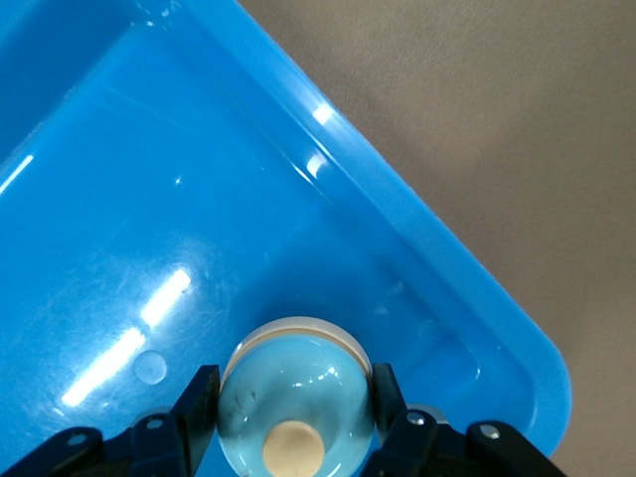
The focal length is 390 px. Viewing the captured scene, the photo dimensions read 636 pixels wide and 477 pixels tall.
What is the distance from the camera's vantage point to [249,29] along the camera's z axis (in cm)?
13.3

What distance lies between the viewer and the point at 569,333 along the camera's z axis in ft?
0.58

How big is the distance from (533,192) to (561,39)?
0.07m

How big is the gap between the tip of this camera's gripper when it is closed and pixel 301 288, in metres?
0.04

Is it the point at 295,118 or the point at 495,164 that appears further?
the point at 495,164

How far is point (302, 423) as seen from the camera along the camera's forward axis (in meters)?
0.12

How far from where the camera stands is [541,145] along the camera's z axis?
16.6cm

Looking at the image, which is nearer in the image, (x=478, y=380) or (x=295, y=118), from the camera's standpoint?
(x=295, y=118)

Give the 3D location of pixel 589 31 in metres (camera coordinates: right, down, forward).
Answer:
(0.113, -0.088, 0.160)

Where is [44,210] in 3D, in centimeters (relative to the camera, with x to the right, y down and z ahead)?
(-12.2, -1.3, 16.9)

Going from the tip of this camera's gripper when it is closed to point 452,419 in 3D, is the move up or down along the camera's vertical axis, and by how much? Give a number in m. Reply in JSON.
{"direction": "down", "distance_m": 0.020}

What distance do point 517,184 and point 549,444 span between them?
0.348 feet

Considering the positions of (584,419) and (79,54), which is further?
(584,419)

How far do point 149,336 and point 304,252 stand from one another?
8.2 cm

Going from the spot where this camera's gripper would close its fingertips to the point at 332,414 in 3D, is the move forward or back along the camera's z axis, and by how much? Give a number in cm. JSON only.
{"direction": "back", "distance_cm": 3.4}

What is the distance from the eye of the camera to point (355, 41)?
0.16m

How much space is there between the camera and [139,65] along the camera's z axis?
0.16 m

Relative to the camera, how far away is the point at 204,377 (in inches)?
5.61

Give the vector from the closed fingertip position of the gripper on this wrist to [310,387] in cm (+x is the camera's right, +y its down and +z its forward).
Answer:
(0.8, -1.0, -3.4)

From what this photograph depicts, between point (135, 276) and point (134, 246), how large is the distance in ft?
0.04

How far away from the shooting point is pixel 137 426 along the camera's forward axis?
11.1cm

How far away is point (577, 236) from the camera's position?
17.1 centimetres

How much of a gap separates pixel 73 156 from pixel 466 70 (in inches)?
6.84

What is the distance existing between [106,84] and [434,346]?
0.596 ft

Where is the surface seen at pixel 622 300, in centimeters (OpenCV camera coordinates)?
(13.8, 2.8, 17.4)
